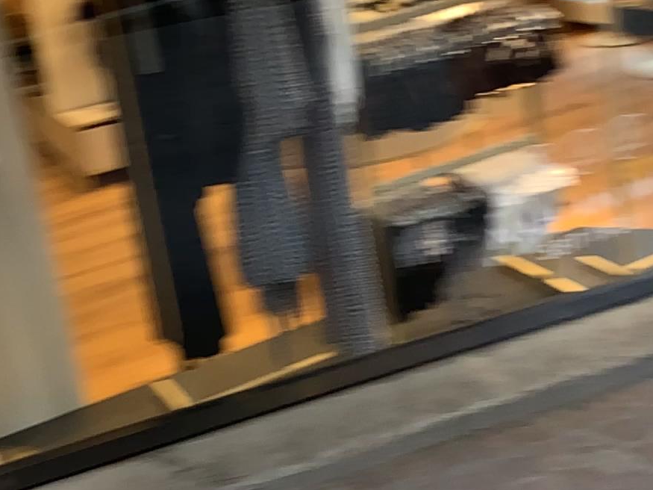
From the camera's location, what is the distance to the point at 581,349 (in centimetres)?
309

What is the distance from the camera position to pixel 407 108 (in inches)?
125

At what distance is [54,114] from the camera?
280 cm

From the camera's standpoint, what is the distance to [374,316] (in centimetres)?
331

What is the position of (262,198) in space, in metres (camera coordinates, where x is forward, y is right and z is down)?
(3.09, -0.17, -0.12)

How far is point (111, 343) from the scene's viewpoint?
14.9 ft

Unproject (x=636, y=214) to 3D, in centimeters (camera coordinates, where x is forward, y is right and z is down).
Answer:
(466, 120, -12)

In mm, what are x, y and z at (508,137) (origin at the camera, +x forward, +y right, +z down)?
(3329, 508, -303)

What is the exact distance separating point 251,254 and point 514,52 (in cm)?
92

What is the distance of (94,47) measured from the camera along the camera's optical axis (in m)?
2.75

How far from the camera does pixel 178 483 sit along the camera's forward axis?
2.60 m

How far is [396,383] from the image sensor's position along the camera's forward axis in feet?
9.57

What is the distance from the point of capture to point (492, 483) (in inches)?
105
